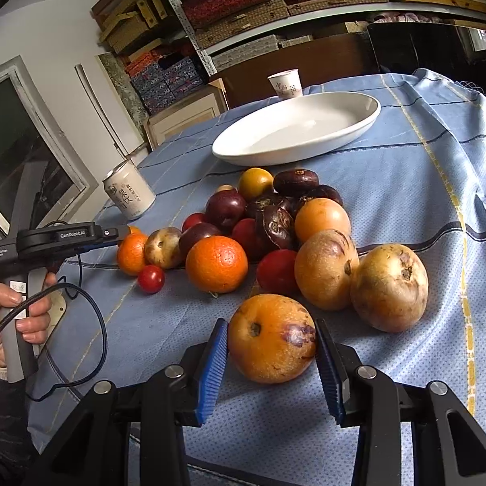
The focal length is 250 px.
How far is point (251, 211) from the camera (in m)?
0.21
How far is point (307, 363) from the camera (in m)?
0.10
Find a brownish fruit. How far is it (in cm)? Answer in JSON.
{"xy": [327, 261], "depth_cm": 12.5}
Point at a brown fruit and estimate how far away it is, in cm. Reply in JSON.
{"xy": [389, 285], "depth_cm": 10.4}
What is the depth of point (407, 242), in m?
0.16
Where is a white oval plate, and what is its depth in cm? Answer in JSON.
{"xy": [298, 128], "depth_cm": 35.5}
